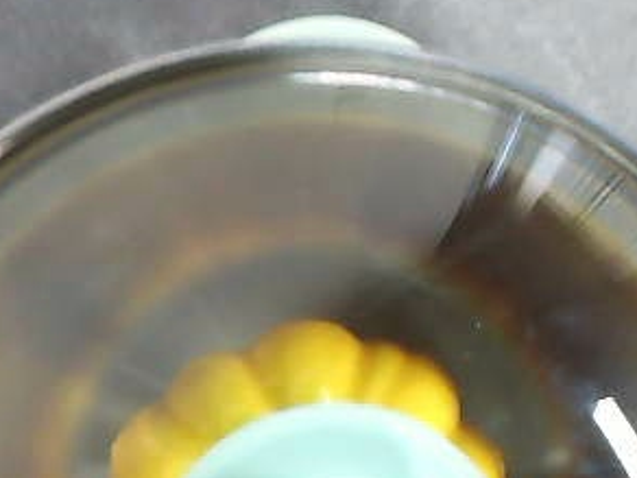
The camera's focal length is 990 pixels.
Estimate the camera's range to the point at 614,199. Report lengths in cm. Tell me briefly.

Somewhere near 16.0 cm.

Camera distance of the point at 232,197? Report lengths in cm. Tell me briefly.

Depth: 16.6 cm.

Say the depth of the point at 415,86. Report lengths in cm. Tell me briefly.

Roughly 16.0 cm.

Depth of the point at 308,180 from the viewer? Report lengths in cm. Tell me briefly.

16.8 cm or so.

